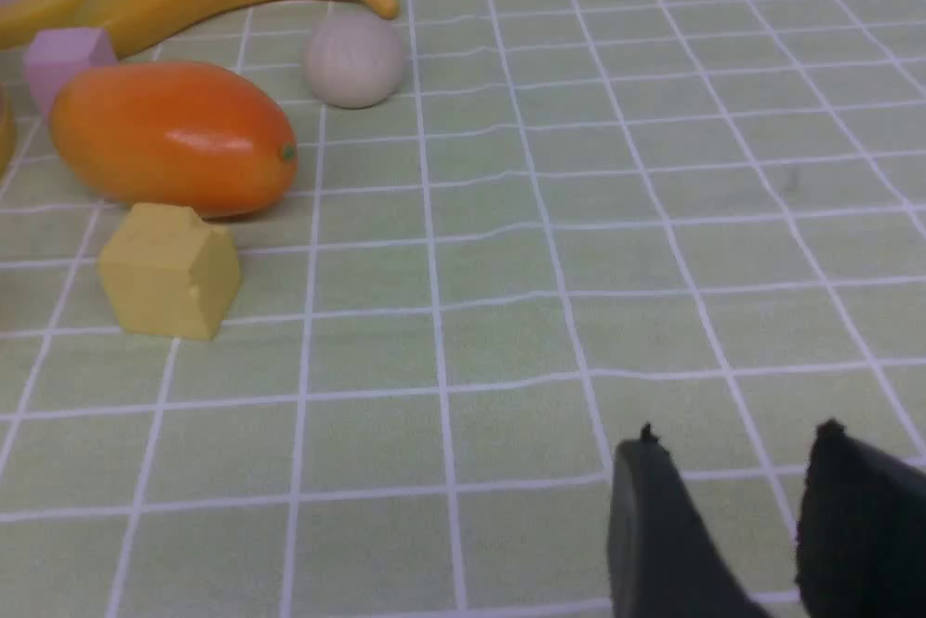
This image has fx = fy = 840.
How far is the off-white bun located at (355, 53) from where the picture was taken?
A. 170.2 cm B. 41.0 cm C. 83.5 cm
B.
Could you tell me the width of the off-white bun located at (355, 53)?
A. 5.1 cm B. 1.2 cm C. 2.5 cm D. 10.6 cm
A.
